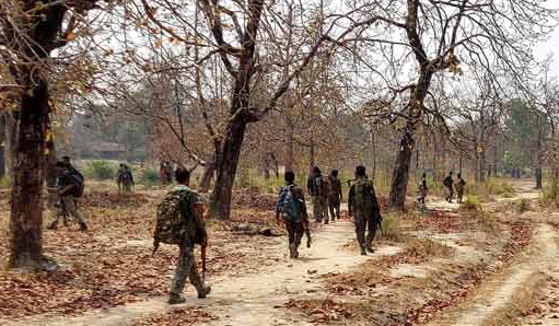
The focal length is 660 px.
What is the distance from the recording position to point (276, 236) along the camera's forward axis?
1848 cm

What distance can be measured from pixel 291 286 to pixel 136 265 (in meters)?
3.45

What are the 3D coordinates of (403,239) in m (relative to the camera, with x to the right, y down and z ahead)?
(3.32, 2.04, 17.46)

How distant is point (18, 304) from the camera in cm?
894

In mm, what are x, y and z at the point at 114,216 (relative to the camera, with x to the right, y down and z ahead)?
(-5598, 1810, 22605)

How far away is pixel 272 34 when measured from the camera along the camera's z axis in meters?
8.91

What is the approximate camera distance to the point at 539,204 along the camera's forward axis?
33818 millimetres

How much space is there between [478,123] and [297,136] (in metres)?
38.7

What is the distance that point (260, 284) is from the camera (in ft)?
37.0

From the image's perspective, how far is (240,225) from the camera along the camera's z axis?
64.3ft

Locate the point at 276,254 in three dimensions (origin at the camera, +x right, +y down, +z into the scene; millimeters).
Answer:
(-73, 2111, 15132)

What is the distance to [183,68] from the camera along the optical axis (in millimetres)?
8622

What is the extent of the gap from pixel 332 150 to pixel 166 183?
41.4 ft

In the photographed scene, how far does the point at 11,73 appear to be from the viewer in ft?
33.0

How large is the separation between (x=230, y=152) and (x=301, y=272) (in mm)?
8215

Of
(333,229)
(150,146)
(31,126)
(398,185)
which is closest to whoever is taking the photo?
(31,126)

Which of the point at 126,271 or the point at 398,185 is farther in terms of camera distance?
the point at 398,185

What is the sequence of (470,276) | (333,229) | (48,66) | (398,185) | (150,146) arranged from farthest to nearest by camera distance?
(150,146) > (398,185) > (333,229) > (470,276) > (48,66)

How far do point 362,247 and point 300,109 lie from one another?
510 cm

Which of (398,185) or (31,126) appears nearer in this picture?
(31,126)

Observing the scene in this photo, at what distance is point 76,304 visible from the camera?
9.27 m

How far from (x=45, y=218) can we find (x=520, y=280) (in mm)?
15116
